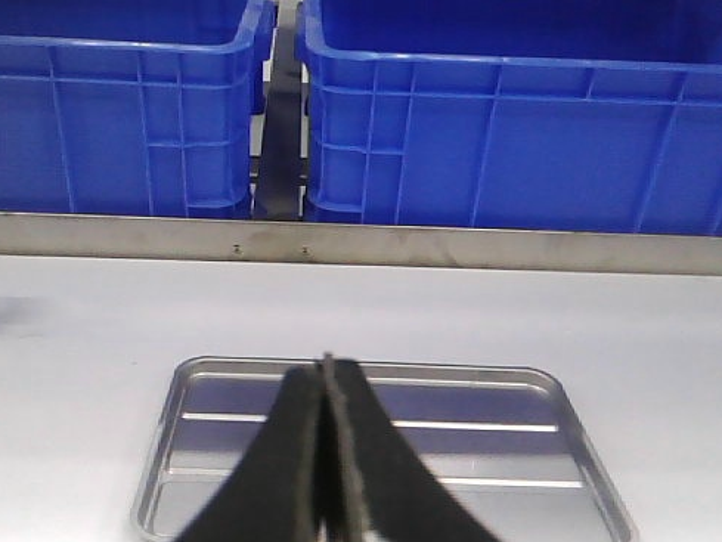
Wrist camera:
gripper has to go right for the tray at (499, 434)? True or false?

true

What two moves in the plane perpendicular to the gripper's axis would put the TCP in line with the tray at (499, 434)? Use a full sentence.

In the gripper's frame, pointing the fingers straight at the tray at (499, 434) calls for a shift of 103 mm to the right and 190 mm down.

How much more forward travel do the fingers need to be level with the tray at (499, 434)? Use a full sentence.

The tray at (499, 434) lies ahead of the gripper tips, along the gripper axis, by 250 mm.

